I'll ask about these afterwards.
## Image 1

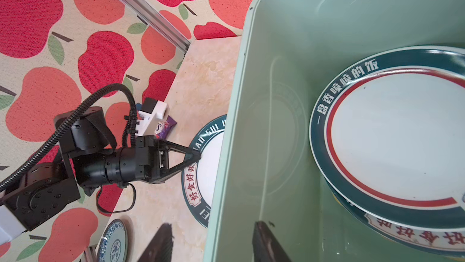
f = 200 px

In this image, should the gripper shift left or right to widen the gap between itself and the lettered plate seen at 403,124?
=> left
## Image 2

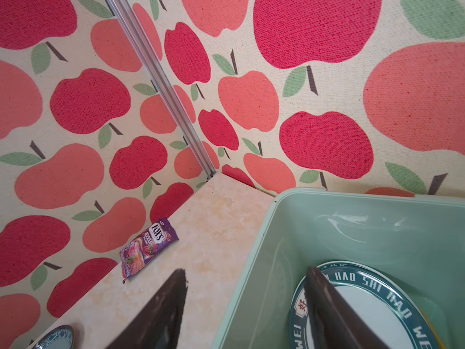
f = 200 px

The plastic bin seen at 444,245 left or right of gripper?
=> right
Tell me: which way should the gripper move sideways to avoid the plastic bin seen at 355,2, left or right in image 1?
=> left
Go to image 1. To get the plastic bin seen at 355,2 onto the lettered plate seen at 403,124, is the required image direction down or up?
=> down
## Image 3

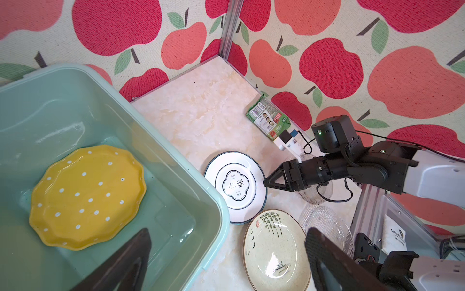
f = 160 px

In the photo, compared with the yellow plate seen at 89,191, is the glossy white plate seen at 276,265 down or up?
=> down
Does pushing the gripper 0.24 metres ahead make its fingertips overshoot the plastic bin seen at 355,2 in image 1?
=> yes
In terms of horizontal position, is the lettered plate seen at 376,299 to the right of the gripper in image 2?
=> yes
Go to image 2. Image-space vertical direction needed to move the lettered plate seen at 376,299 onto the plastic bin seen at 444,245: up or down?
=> up
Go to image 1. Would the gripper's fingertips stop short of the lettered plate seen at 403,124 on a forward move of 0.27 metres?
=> no
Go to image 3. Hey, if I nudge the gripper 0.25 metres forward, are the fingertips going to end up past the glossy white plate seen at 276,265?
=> yes
